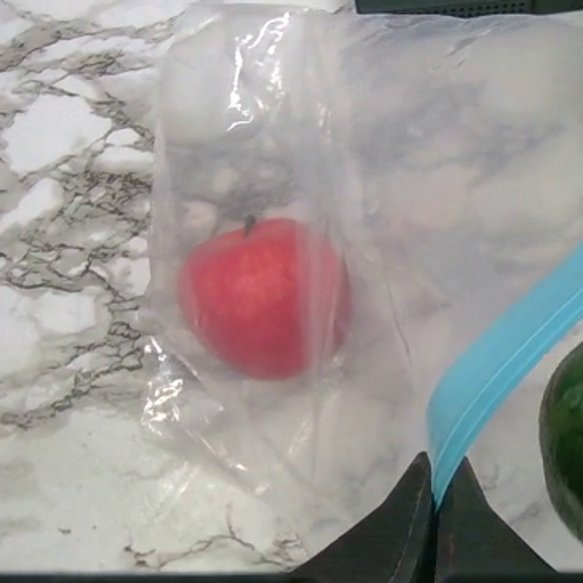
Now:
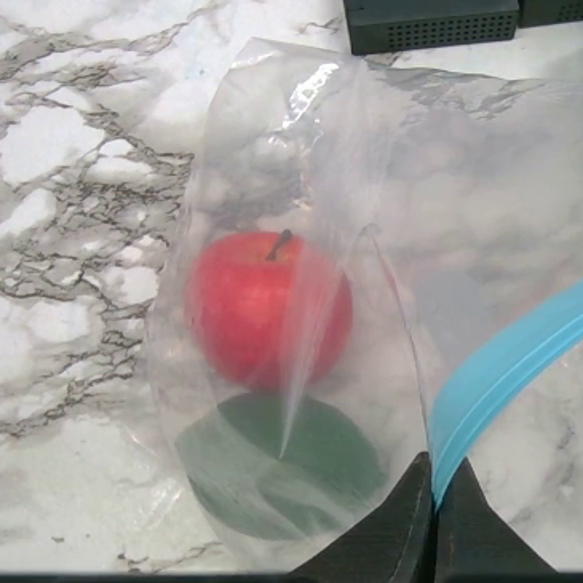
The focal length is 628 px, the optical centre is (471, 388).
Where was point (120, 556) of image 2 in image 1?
[127, 548]
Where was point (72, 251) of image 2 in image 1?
[79, 241]
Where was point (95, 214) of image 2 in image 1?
[102, 204]
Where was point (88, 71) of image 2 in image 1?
[95, 59]
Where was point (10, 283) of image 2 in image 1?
[17, 273]
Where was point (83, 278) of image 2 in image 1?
[90, 269]
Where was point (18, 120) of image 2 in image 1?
[25, 109]
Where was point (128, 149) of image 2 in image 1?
[135, 138]
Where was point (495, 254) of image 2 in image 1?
[505, 247]
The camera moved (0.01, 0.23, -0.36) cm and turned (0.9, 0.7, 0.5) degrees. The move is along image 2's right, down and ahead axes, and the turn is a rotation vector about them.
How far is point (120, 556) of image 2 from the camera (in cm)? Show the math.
In image 1: (127, 548)
Lens distortion: small
Without the rotation = (127, 548) rotated by (-0.9, -0.7, -0.5) degrees = (117, 563)
Disparity in y = 563 - 556 = 7 px, too small to triangulate
Estimated depth ≈ 32.3 cm
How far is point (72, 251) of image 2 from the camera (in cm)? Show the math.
In image 1: (79, 241)
Lens distortion: too large to triangulate
Estimated depth ≈ 34.1 cm
